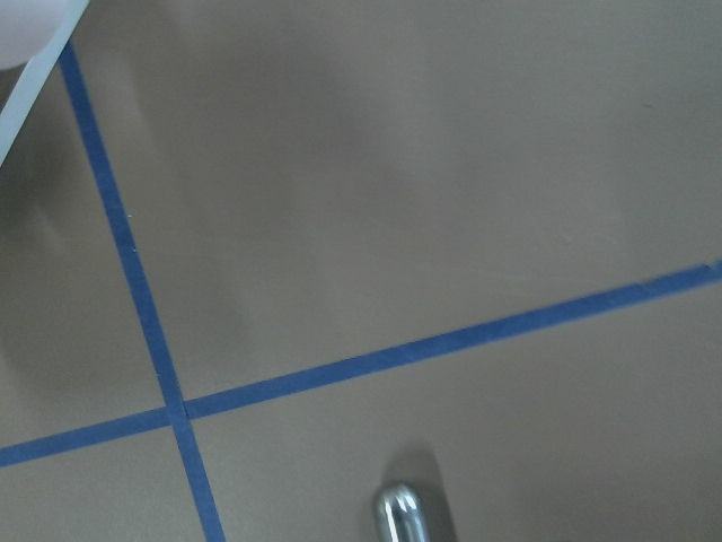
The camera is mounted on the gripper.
- lens-to-point <387, 73> distance: 248 mm.
- point <387, 73> / point <306, 191> distance: 67 mm.
- depth to point <306, 191>: 255 mm.
- viewer distance to point <319, 263>: 256 mm.
- point <639, 315> observed depth: 248 mm.
- point <332, 67> distance to camera: 250 mm.
- lens-to-point <269, 178> distance: 255 mm.
